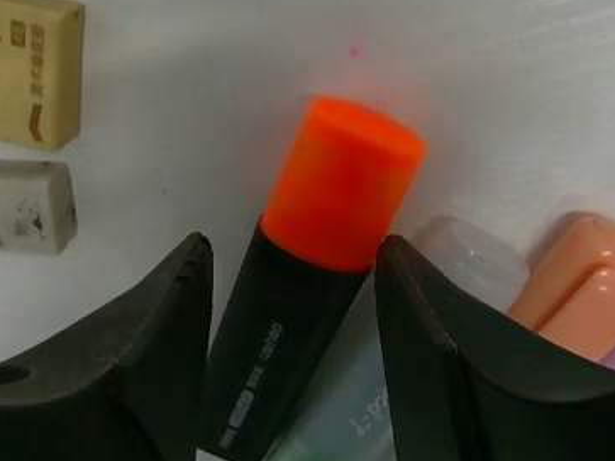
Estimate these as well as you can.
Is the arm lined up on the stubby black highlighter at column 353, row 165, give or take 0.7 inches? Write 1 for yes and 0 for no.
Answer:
0
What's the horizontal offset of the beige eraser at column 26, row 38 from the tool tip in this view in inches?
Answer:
left: 2.1
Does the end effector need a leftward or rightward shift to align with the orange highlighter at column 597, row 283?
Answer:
right
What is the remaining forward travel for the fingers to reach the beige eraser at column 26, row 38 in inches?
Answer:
1.0
